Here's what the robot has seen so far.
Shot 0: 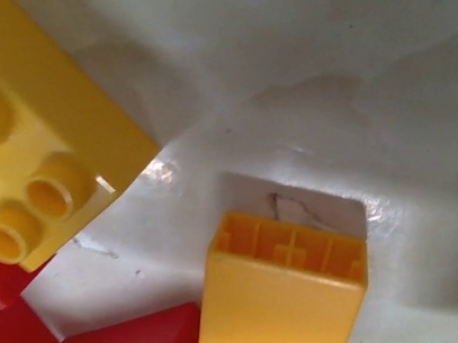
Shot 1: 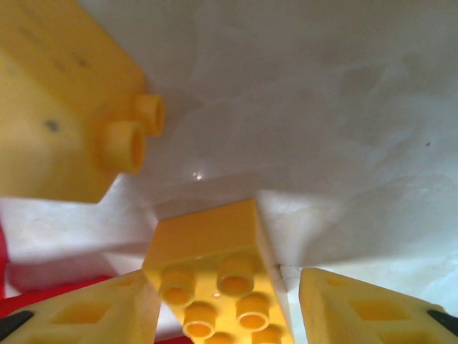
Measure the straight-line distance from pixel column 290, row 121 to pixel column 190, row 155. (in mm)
Around 28 millimeters.
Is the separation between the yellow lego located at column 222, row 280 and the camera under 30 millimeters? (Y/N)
N.
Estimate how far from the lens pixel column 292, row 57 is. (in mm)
Around 63 millimeters.
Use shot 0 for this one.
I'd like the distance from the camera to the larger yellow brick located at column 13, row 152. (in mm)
Around 79 millimeters.
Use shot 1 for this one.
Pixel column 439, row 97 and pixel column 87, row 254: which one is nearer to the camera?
Pixel column 439, row 97.
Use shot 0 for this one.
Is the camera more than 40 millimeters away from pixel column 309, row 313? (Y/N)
Y.
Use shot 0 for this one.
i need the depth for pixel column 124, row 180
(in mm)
Around 82 millimeters.
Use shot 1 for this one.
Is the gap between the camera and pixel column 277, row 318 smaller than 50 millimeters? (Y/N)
N.
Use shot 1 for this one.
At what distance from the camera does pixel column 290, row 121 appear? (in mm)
Around 71 millimeters.
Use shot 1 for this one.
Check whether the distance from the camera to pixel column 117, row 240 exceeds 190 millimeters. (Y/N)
N.
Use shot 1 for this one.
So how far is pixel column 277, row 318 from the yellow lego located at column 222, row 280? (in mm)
Around 27 millimeters.
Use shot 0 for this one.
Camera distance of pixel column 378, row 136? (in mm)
Around 82 millimeters.
